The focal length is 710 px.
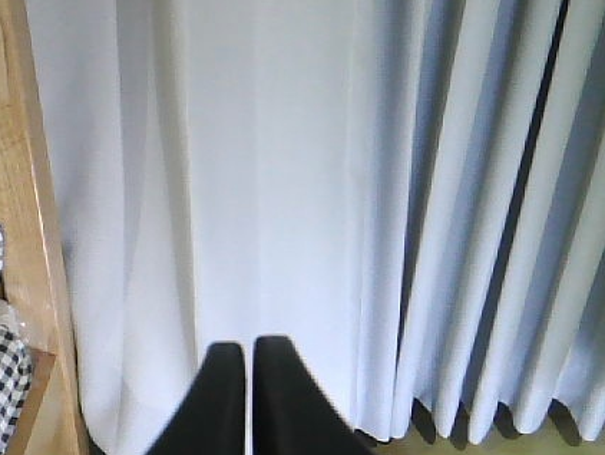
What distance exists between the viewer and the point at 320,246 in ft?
3.156

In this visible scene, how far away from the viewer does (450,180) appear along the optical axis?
1.058 m

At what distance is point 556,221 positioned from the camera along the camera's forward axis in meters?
1.159

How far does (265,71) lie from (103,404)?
51.1 cm

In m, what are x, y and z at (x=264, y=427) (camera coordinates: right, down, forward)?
(-0.005, 0.027, 0.099)

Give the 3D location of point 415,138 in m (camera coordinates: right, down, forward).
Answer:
(0.161, -0.128, 1.038)

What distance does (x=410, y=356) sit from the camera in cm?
122.2

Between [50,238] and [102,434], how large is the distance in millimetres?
310

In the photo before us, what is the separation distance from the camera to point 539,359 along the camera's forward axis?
1269mm

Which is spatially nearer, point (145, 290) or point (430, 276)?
point (145, 290)

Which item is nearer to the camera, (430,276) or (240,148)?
(240,148)

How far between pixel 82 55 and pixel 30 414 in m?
0.434

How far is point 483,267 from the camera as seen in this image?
3.765 feet

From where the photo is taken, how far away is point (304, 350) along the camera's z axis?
3.354 ft

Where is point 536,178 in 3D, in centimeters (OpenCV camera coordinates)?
(33.6, -7.1, 105.8)

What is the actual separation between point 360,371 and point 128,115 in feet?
1.967

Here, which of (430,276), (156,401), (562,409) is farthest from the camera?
(562,409)

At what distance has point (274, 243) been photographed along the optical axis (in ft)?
3.140

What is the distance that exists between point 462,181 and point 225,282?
15.94 inches

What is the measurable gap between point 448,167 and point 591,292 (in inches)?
16.19

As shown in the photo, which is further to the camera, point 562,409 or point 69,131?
point 562,409

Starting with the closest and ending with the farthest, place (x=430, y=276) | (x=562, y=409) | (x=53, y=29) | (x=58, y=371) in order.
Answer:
1. (x=53, y=29)
2. (x=58, y=371)
3. (x=430, y=276)
4. (x=562, y=409)

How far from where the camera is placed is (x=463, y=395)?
1.329 meters
